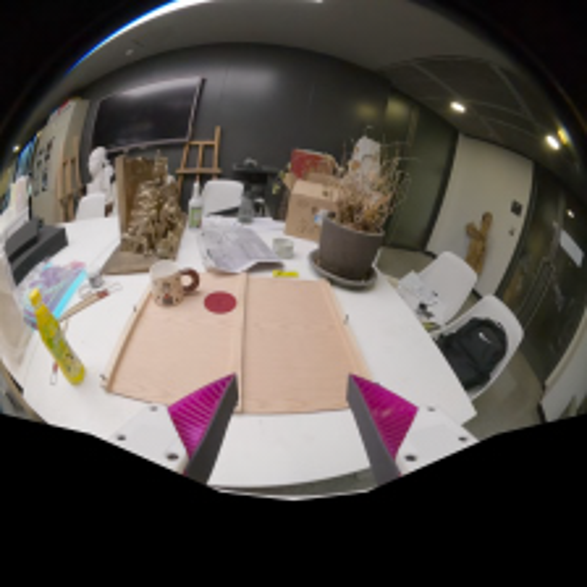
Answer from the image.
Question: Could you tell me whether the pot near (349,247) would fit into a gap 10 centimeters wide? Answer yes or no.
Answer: no

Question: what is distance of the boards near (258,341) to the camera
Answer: 51.6 centimeters

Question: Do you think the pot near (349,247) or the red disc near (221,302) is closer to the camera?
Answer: the red disc

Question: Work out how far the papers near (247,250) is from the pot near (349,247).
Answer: 38.5 centimeters

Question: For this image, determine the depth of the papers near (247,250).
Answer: 86.0 centimeters

